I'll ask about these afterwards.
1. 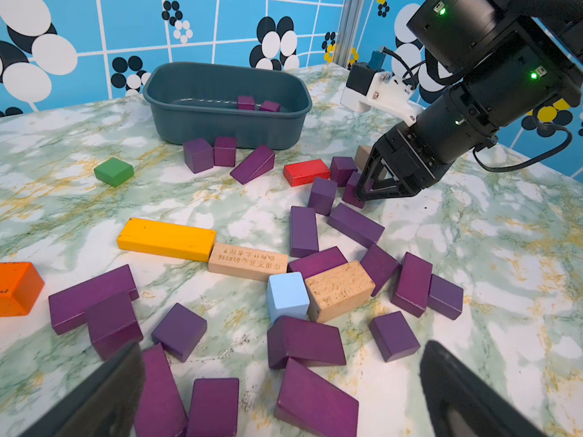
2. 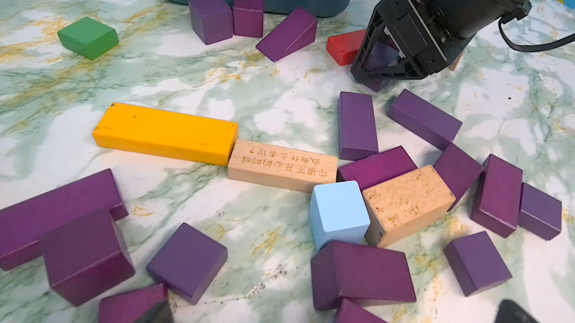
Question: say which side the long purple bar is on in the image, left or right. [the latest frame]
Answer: right

